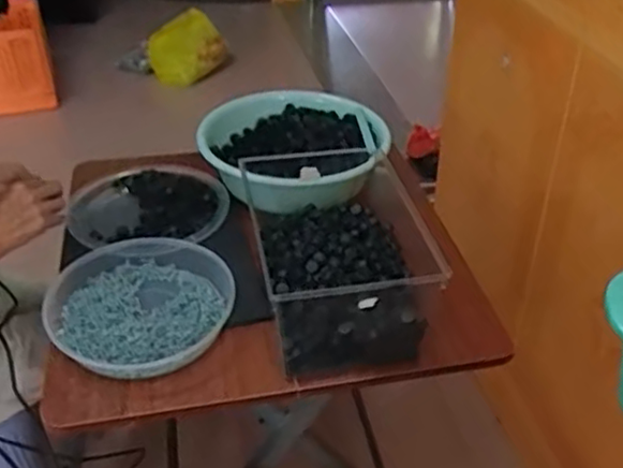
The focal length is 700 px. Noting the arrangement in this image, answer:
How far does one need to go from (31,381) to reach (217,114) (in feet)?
1.66

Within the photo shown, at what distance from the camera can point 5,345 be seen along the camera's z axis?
1101 millimetres

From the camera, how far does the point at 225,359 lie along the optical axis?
87.2 cm

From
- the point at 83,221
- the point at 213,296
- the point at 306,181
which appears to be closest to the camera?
the point at 213,296

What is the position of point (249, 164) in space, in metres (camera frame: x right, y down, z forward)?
(-0.088, -0.098, 1.001)

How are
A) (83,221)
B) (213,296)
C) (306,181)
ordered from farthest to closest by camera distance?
(83,221), (306,181), (213,296)

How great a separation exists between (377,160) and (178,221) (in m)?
0.32

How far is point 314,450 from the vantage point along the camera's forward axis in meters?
1.31

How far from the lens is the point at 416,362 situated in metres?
0.84

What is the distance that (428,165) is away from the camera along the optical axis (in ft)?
5.98

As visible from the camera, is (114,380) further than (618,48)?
No

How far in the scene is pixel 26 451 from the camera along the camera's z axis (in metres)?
1.04

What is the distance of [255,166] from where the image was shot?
3.305ft

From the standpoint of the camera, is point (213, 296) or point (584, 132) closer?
point (213, 296)

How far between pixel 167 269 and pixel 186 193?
189 millimetres

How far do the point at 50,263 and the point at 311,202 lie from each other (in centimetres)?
49.8

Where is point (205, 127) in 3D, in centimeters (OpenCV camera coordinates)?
(-17.4, -17.5, 116.5)

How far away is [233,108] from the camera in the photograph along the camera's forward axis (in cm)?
118.5

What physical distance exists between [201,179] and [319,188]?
227mm

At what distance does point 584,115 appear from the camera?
3.331ft

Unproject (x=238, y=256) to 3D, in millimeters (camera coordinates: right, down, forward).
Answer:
(-108, 33, 1049)

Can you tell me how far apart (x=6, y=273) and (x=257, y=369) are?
2.009 ft

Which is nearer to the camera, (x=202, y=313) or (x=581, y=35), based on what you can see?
(x=202, y=313)
